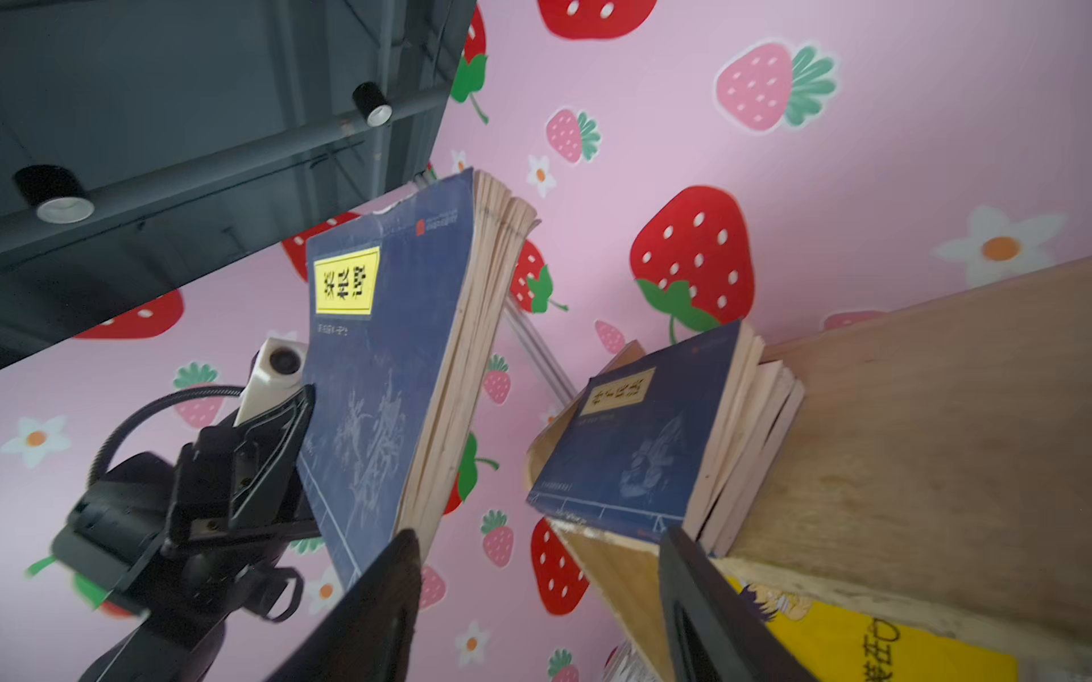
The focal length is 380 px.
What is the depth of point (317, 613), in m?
0.59
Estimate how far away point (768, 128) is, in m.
0.35
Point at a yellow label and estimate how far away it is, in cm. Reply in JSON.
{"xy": [347, 273], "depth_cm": 20.5}
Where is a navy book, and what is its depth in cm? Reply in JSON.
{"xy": [616, 481], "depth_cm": 24.4}
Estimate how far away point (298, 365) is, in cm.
31.1
